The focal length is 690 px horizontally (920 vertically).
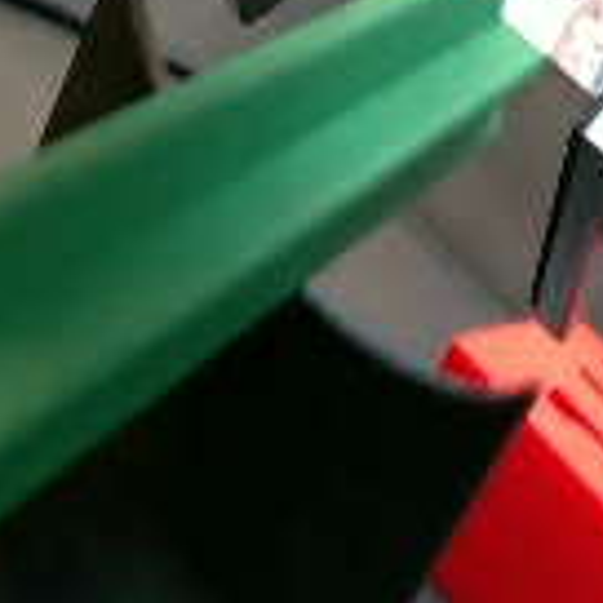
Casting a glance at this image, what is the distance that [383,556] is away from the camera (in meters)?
0.123

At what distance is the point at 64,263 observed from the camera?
9.6 cm

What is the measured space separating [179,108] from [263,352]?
0.146 feet

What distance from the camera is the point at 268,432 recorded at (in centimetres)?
13.5

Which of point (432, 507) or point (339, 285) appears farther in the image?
point (339, 285)

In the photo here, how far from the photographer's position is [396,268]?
43.4 centimetres

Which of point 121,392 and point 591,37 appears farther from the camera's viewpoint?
point 591,37

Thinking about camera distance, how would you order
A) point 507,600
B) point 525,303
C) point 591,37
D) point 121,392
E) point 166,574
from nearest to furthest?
point 121,392 < point 166,574 < point 507,600 < point 525,303 < point 591,37

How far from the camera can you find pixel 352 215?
0.397 feet

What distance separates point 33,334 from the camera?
0.093 metres

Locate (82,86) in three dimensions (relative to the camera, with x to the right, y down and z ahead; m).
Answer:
(-0.051, -0.038, 0.165)

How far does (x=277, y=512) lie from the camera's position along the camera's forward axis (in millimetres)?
134

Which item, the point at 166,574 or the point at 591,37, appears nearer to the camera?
the point at 166,574

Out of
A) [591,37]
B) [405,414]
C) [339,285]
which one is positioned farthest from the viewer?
[591,37]

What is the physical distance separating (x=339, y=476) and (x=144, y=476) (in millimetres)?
47

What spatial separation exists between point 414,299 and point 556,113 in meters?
0.212

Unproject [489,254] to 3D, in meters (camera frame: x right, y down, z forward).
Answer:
(0.149, -0.028, 0.536)

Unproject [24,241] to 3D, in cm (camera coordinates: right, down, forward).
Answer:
(-3.5, -0.6, 9.2)

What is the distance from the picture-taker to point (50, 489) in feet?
0.459

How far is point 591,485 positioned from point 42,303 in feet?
0.505

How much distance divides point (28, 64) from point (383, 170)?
0.225 metres

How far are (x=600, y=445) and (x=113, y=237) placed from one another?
0.597ft

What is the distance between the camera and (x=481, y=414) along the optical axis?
114 mm
